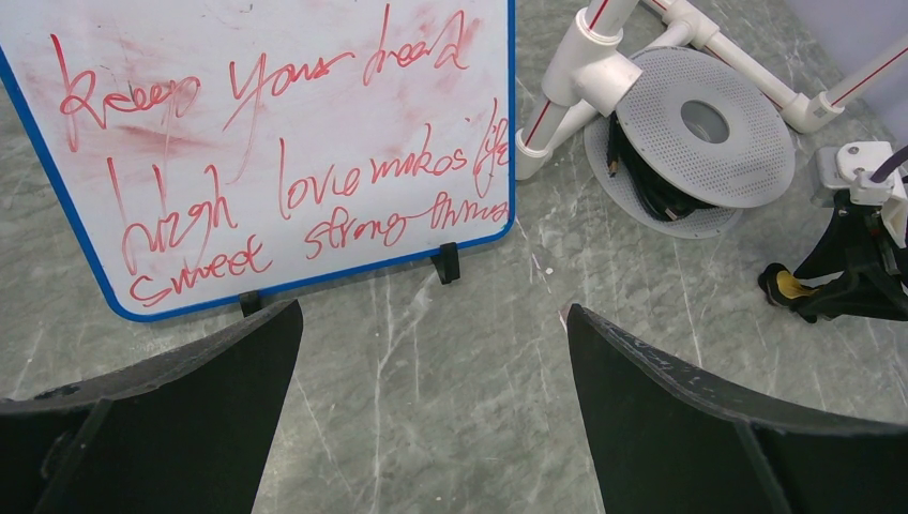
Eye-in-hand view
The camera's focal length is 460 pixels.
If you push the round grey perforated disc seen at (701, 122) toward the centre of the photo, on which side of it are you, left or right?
right
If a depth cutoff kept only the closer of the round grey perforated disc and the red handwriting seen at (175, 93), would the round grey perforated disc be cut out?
yes
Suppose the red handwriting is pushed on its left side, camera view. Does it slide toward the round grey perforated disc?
yes
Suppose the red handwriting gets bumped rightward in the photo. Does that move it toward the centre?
yes
